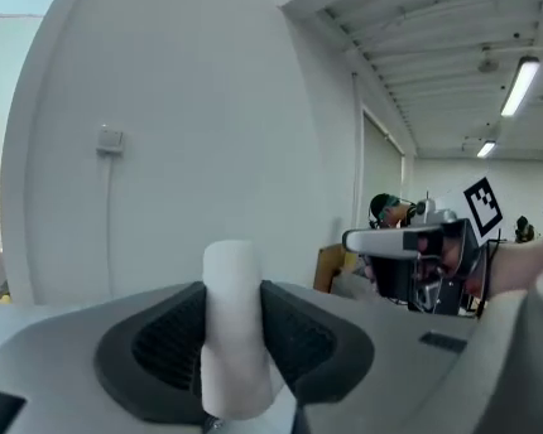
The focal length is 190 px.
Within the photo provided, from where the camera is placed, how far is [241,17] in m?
0.699

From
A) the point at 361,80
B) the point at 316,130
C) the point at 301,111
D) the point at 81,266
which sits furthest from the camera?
the point at 361,80

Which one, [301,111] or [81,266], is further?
[301,111]

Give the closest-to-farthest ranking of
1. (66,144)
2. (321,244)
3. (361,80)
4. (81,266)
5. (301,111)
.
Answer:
(66,144), (81,266), (301,111), (321,244), (361,80)

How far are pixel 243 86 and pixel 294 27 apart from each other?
2.677 ft

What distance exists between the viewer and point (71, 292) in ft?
1.394

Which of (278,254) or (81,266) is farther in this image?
(278,254)

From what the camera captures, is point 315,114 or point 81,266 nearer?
point 81,266

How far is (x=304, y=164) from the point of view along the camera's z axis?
1.206m

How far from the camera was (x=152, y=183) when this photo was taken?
587 mm

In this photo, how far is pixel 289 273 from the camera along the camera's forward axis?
4.125 feet

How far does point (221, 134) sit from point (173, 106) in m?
0.237

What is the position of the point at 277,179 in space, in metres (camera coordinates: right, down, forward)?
(0.034, -0.203, 1.040)

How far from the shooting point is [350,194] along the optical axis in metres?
1.773

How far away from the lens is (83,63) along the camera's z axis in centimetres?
30.9

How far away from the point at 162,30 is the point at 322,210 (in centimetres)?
142.6

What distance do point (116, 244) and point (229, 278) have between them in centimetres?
67.3

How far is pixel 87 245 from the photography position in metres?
0.456

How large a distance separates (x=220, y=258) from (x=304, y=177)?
118.3 cm

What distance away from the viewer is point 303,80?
3.650 ft

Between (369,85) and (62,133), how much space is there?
2681 mm

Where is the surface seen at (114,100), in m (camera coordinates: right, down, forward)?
(-0.516, -0.391, 0.426)

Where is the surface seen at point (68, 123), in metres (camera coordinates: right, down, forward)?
(-0.622, -0.283, 0.337)
